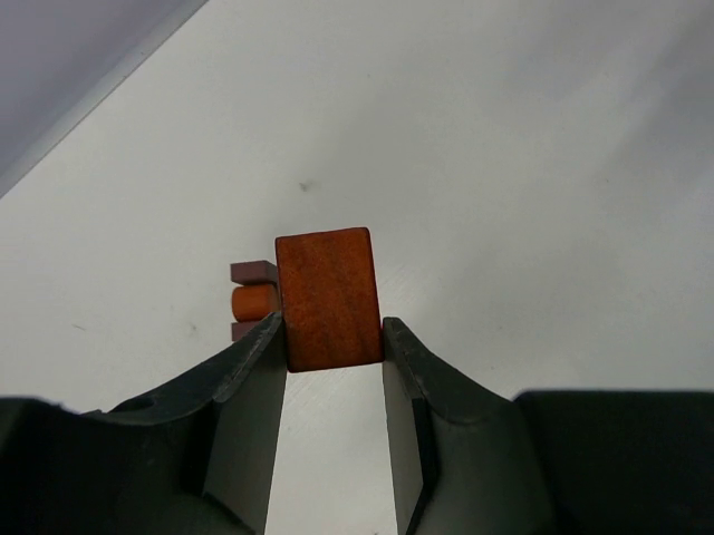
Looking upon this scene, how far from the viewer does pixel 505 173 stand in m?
0.446

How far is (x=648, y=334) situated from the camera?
407mm

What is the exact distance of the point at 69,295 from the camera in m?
0.484

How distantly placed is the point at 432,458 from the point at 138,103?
569mm

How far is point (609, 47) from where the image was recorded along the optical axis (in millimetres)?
452

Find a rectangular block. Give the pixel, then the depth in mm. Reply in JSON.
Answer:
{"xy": [326, 299], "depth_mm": 138}

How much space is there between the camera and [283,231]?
1.527 feet

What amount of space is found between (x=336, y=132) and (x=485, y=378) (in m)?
0.300

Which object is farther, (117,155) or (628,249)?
(117,155)

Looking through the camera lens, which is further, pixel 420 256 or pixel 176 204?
pixel 176 204

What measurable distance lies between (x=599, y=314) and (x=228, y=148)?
1.389 ft

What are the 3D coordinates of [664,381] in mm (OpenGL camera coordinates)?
(290, -100, -400)

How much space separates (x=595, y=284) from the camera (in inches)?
16.52

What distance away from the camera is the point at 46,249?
1.630ft

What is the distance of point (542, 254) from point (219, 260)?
1.096ft

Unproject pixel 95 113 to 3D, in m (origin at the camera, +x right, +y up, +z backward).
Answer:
(-0.308, 0.194, -0.517)

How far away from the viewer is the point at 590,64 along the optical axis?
452 millimetres
